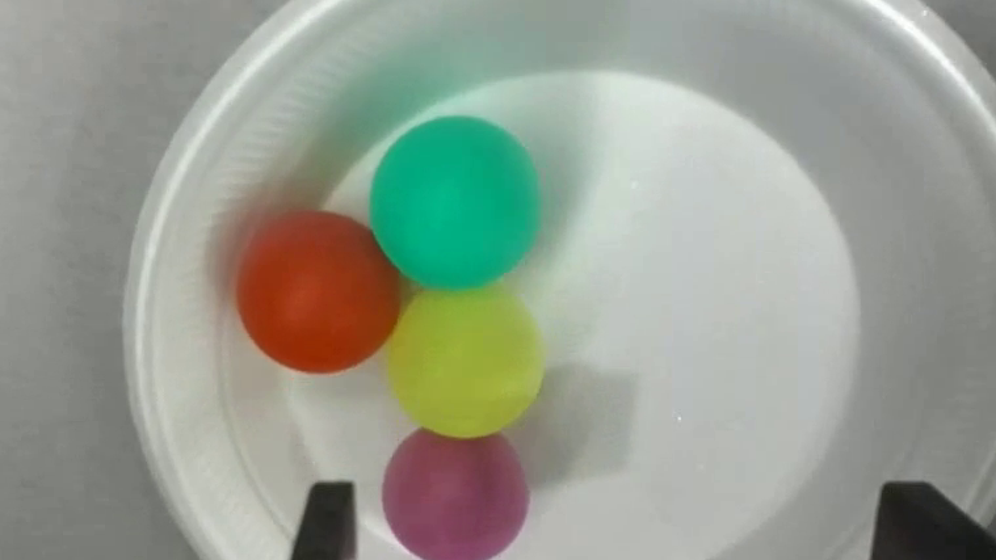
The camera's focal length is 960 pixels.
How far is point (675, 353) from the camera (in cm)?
25.4
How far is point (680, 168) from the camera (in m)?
0.232
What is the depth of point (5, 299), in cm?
26.0
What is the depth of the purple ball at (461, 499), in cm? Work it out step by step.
Physical size ≈ 3.7 cm
Opposite edges: (382, 496), (527, 503)
Size in pixels = √((527 - 382)² + (503 - 496)²) = 145 px
Distance = focal length · physical size / size in pixels = 960 · 3.7 / 145 = 24.5 cm
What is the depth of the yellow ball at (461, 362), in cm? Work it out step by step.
Physical size ≈ 3.7 cm
Opposite edges: (387, 370), (542, 355)
Size in pixels = √((542 - 387)² + (370 - 355)²) = 156 px
Distance = focal length · physical size / size in pixels = 960 · 3.7 / 156 = 22.8 cm
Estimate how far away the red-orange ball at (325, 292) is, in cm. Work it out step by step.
Physical size ≈ 3.8 cm
Opposite edges: (236, 292), (400, 292)
Size in pixels = 400 - 236 = 164 px
Distance = focal length · physical size / size in pixels = 960 · 3.8 / 164 = 22.2 cm
